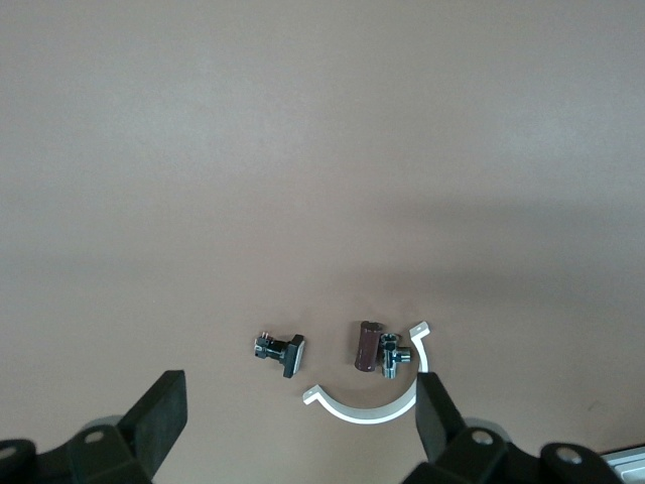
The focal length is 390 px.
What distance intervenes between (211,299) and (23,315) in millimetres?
272

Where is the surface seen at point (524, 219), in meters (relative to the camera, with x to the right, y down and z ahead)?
(0.252, -0.034, 0.493)

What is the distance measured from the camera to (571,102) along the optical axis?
46.2 centimetres

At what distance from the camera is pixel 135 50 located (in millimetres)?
467

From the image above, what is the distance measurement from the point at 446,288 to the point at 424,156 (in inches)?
6.87

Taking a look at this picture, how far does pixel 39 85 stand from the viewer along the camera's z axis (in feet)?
1.574

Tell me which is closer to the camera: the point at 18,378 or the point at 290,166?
the point at 290,166

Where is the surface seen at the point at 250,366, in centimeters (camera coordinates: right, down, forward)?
(-10.6, 17.0, 55.1)

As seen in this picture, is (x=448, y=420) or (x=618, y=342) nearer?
(x=448, y=420)

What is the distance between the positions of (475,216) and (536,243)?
0.088 metres

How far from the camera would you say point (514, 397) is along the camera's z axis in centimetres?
54.6

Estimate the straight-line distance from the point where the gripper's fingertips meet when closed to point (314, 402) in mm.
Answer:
427

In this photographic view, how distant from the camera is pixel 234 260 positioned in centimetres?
51.9

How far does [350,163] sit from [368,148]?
29 mm

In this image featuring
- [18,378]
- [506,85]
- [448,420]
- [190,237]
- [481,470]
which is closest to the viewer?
[481,470]

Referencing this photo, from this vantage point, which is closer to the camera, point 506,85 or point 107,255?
point 506,85

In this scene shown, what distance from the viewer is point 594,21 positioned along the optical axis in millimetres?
443

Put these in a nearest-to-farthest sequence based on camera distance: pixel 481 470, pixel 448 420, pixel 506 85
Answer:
pixel 481 470 < pixel 448 420 < pixel 506 85

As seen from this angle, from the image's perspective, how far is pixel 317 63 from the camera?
46.3cm

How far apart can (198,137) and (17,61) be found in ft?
0.772

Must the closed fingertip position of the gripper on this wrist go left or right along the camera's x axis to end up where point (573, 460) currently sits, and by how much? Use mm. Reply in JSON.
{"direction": "right", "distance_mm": 70}

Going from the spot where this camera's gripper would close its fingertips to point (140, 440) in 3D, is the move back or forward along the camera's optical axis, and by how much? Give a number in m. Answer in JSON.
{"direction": "back", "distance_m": 0.049}

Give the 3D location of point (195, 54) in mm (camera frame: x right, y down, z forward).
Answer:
(-157, -230, 466)

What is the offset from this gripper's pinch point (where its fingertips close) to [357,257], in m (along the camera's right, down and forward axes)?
(0.052, -0.048, 0.348)

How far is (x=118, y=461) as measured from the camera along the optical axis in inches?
3.66

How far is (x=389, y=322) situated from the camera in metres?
0.529

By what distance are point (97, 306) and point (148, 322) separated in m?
0.075
